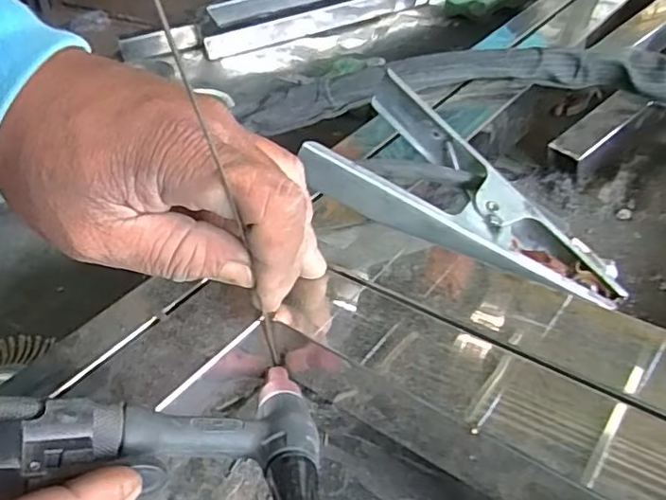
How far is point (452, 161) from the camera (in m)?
0.296
